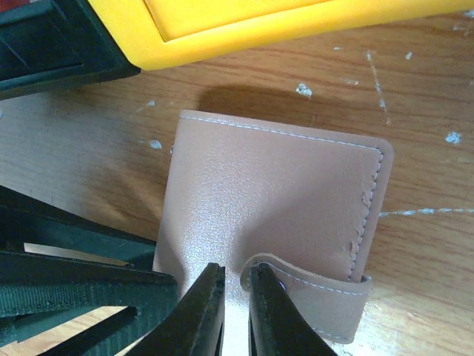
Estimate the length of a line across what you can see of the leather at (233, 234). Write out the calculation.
Physical size ≈ 7.3 cm
Endpoints: (162, 222), (366, 257)
Size in pixels = sqrt((366 - 162)^2 + (257 - 222)^2) = 207 px
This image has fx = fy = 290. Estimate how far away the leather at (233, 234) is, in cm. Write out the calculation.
Distance = focal length * physical size / size in pixels = 290 * 7.3 / 207 = 10.2 cm
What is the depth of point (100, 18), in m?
0.08
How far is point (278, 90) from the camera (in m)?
0.11
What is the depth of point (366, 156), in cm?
8.6
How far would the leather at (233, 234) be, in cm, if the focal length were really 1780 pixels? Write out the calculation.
Distance = focal length * physical size / size in pixels = 1780 * 7.3 / 207 = 62.8 cm
